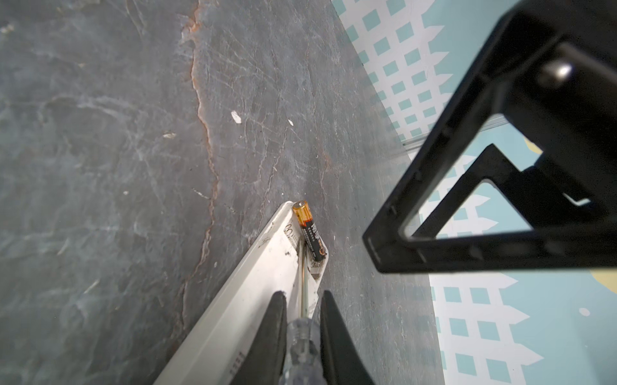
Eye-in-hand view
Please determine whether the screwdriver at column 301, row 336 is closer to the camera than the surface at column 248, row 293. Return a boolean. true
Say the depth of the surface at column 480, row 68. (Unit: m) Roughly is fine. It's about 0.06 m away.
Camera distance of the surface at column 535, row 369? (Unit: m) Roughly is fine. Roughly 0.38 m.
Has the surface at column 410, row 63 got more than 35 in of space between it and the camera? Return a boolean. false
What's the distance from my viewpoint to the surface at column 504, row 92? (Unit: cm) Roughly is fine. Maybe 6 cm.
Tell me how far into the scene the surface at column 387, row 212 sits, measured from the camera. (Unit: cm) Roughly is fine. It's roughly 8 cm from the lens.
